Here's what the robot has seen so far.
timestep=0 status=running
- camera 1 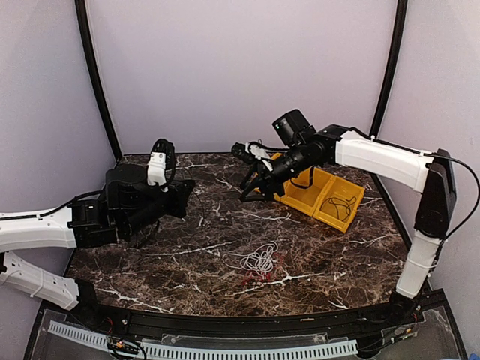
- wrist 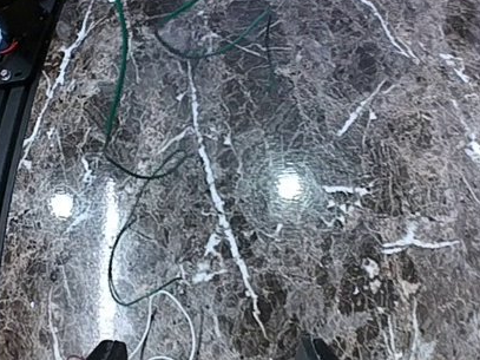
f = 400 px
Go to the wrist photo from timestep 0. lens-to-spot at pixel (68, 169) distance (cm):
36.7
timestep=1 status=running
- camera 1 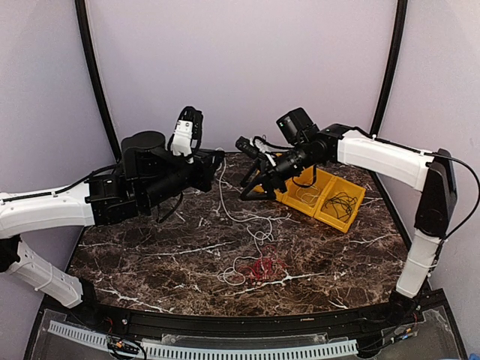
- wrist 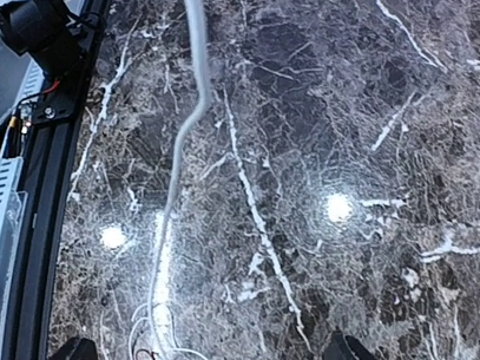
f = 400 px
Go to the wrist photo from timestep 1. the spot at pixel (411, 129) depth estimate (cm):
36.5
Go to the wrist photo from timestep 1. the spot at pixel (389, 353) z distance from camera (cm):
27.9
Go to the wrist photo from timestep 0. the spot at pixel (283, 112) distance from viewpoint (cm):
37.5
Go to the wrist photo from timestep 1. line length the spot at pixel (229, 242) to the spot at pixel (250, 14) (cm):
30.0
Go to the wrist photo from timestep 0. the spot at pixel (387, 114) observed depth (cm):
36.6
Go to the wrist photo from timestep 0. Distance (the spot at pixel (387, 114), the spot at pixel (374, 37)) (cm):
10.3
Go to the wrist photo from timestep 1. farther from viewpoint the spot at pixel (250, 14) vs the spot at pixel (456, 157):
spot at pixel (250, 14)
